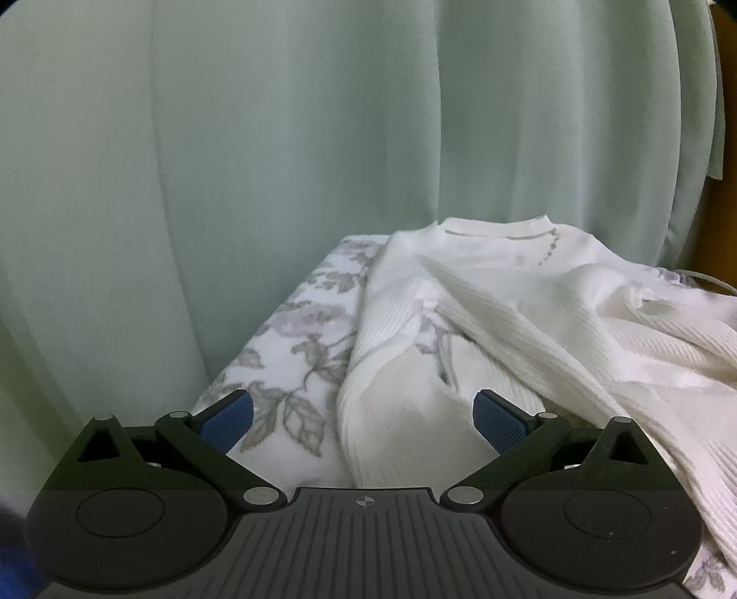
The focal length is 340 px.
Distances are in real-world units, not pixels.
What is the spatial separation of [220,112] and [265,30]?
0.146m

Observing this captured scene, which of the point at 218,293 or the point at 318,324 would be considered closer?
the point at 318,324

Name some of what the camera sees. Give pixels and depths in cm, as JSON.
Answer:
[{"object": "green curtain", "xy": [276, 138], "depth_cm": 47.0}, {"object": "white sweater", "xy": [520, 322], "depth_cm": 21.8}, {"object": "flowered bed", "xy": [295, 332], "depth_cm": 30.2}]

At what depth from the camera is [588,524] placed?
44 mm

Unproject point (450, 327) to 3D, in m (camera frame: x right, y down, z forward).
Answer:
(0.064, 0.013, 0.268)

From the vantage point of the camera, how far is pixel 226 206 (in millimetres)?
462

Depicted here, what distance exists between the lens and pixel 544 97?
0.369 meters

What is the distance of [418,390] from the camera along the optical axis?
0.674 ft

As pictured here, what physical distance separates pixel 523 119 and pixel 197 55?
1.577 feet

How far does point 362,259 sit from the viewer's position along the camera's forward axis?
1.424ft

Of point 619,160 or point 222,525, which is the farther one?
point 619,160

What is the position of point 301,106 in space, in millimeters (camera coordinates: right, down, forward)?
(-102, -309, 447)

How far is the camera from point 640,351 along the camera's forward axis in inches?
8.19

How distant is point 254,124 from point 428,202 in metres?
0.294

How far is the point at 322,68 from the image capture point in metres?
0.410

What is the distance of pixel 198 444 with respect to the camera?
0.254 feet

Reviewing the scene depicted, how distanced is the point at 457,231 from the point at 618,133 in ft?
1.026
